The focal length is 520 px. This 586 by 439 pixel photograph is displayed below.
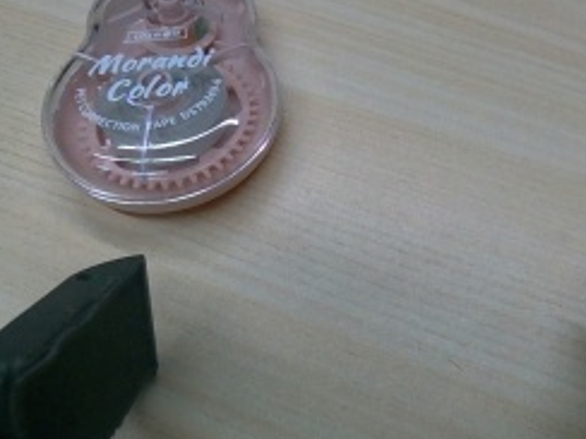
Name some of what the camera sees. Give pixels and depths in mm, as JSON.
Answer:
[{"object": "tape", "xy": [159, 106], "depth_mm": 112}]

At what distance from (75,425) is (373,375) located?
0.05 metres

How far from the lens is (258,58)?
0.13 meters

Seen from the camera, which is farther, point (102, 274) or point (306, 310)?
point (306, 310)

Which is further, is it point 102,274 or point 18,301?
point 18,301

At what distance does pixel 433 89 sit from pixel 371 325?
6.5 cm

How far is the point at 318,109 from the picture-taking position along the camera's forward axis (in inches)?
5.14

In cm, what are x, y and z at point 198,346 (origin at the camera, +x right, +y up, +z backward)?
(-1.8, -2.5, -10.2)

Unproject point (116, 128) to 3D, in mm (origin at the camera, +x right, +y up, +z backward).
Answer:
(-36, 19, -111)

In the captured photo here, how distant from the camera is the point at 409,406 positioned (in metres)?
0.09

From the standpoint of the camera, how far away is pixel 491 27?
5.58 inches

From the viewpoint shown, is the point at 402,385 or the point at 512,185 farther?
the point at 512,185

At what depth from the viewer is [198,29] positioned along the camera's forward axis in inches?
4.98

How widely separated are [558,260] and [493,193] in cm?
2.0

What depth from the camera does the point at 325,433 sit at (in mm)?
92

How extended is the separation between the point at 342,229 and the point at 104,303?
5.6 cm

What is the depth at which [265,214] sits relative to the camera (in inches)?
4.58

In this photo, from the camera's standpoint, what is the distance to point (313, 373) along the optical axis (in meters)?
0.10
